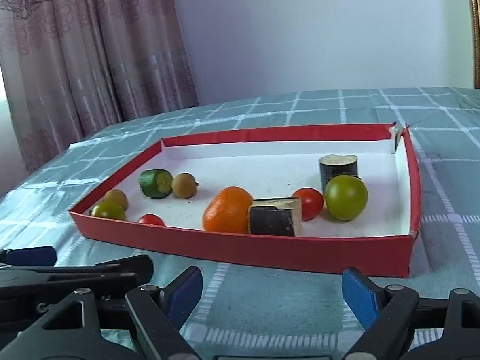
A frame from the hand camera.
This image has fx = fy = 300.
To push the green tomato at 346,193 closer to the orange at 227,212, which way in the camera image should the gripper shove it, left or right?
Answer: left
To shove the green tomato at 346,193 toward the middle of the image, which side of it do you press on, right or left?
Answer: right
